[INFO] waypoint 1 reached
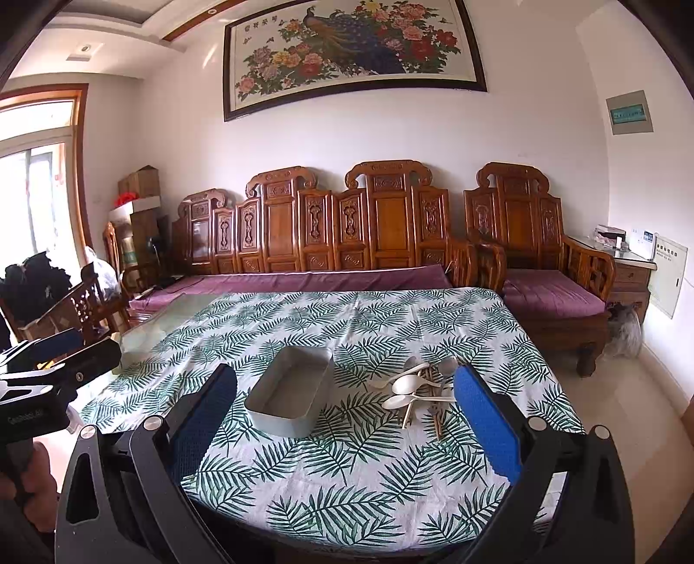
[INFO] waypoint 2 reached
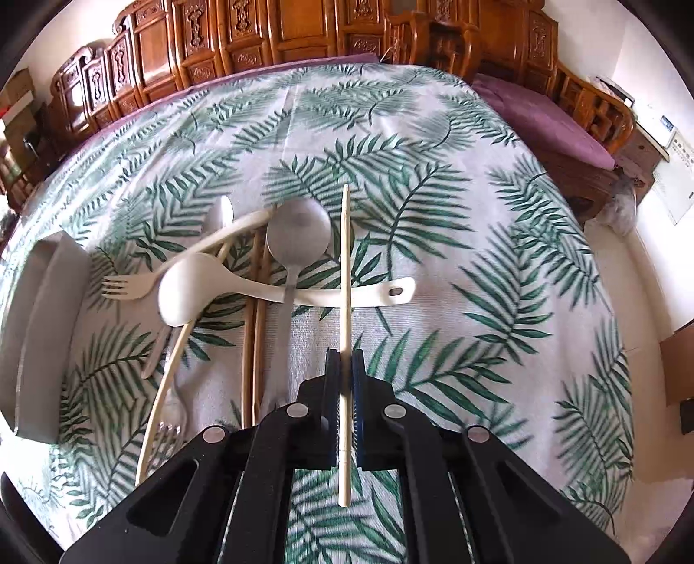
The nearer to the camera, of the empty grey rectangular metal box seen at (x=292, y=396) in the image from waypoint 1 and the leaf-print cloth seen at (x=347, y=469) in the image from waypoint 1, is the leaf-print cloth.
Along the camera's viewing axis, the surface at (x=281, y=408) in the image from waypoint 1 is 469 mm out.
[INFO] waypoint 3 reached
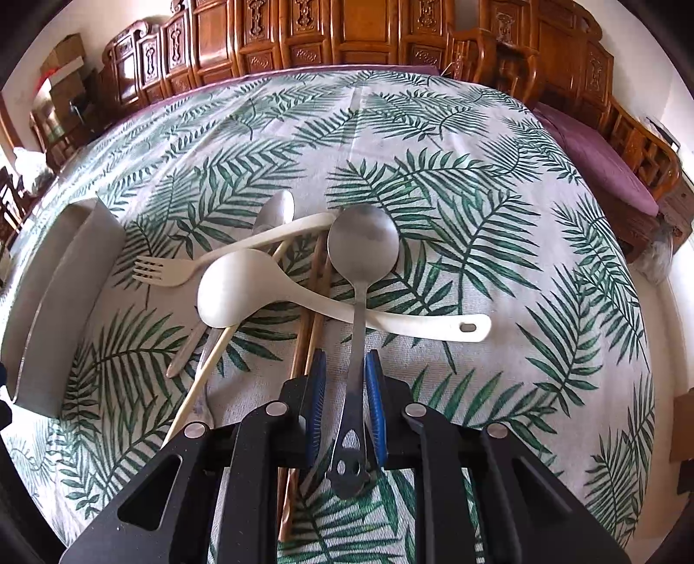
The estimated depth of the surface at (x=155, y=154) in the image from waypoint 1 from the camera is 1724 mm.
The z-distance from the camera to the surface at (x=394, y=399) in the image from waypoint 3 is 86 mm.
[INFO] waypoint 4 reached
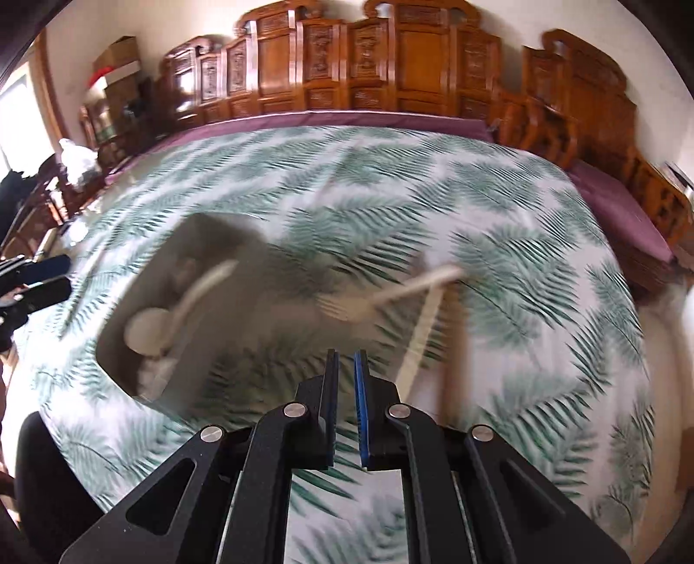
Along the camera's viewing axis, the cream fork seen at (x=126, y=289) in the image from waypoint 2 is 164 mm out.
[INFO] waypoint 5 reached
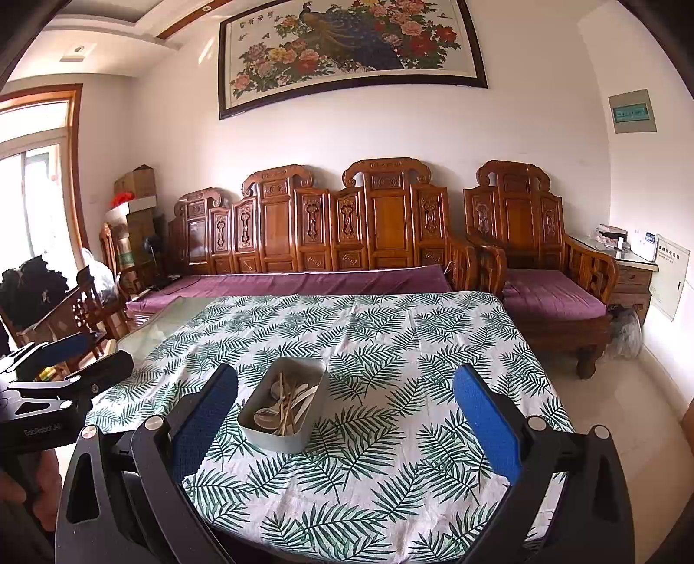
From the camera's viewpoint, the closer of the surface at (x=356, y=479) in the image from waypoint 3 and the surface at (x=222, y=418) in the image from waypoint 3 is the surface at (x=356, y=479) in the image from waypoint 3.
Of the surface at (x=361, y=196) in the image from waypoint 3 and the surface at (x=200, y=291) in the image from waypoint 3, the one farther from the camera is the surface at (x=361, y=196) in the image from waypoint 3.
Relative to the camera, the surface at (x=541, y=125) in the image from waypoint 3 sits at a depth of 287 mm.
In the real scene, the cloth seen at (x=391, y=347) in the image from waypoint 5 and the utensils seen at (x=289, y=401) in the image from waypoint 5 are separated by 291 mm, point to point.
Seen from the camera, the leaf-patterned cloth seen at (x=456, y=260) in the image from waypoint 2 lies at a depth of 169 mm.
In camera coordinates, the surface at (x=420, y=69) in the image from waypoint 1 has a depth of 1171 mm.
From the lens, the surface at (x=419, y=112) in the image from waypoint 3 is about 274 mm away.
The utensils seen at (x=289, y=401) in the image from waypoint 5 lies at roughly 477 mm from the camera.
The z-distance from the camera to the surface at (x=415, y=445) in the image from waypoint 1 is 365 mm.
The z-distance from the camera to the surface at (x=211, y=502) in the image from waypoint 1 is 274 mm.
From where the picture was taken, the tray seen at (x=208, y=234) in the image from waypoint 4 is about 292 mm away.
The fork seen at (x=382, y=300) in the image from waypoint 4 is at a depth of 247 mm.
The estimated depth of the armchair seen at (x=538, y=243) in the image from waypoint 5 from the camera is 1295 mm.
